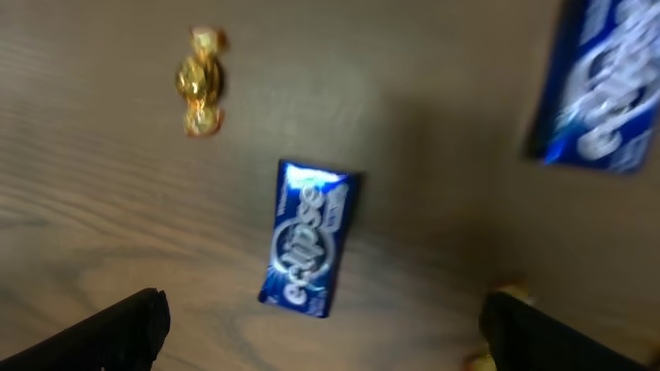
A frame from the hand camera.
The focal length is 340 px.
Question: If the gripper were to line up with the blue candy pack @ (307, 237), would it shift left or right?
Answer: left

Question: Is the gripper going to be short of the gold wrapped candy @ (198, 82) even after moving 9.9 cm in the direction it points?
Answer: Yes

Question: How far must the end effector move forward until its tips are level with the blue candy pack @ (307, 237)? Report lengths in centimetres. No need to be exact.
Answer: 8

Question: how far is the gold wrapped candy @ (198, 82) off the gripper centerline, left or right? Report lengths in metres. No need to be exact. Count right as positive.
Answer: -0.08

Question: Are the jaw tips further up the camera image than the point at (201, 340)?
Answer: Yes

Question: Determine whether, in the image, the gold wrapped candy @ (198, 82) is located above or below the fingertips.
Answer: Above

